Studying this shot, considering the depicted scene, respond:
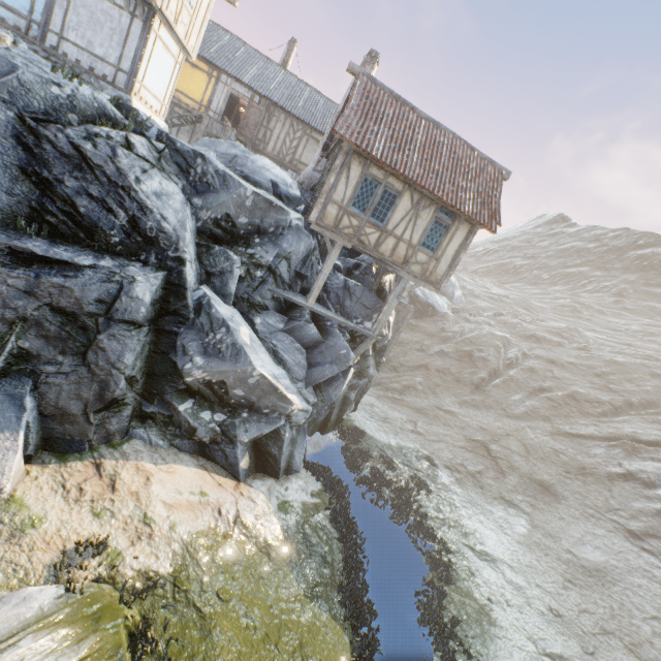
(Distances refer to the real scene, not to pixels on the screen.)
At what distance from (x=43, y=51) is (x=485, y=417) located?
31956mm

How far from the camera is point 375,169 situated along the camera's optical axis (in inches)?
486

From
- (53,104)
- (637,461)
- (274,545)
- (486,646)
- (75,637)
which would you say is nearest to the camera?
(75,637)

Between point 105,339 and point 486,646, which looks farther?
point 486,646

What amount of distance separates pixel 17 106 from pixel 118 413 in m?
7.12

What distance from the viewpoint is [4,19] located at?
1134cm

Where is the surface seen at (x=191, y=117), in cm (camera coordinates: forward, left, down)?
(1969, 827, -1270)

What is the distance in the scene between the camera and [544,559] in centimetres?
1542

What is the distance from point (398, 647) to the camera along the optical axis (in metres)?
9.52

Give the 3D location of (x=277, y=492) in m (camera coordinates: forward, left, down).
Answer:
(11.79, 1.90, 5.77)

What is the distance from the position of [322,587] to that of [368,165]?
549 inches

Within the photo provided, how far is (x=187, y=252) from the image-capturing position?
932 centimetres

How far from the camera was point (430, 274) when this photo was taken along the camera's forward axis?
45.7ft

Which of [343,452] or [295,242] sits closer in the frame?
[295,242]

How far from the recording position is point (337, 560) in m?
11.0

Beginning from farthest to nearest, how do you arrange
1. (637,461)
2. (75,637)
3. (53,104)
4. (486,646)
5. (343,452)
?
(637,461) > (343,452) > (486,646) > (53,104) > (75,637)

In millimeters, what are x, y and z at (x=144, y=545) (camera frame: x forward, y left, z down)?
(7324, 4131, 4772)

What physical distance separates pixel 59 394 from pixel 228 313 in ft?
15.3

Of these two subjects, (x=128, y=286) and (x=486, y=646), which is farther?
(x=486, y=646)

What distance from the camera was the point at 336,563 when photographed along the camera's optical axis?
10.9 metres

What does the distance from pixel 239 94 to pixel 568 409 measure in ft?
115

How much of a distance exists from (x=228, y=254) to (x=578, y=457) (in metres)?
26.7

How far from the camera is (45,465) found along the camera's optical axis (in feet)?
24.1
